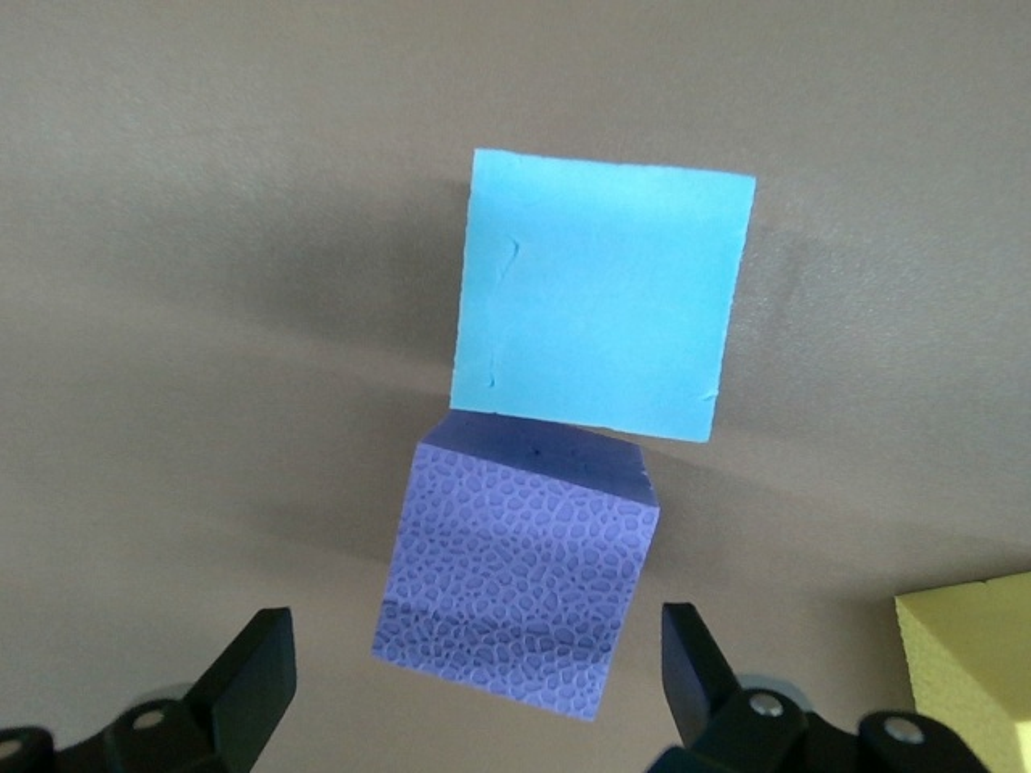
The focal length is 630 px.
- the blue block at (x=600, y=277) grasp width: 5.9 centimeters.
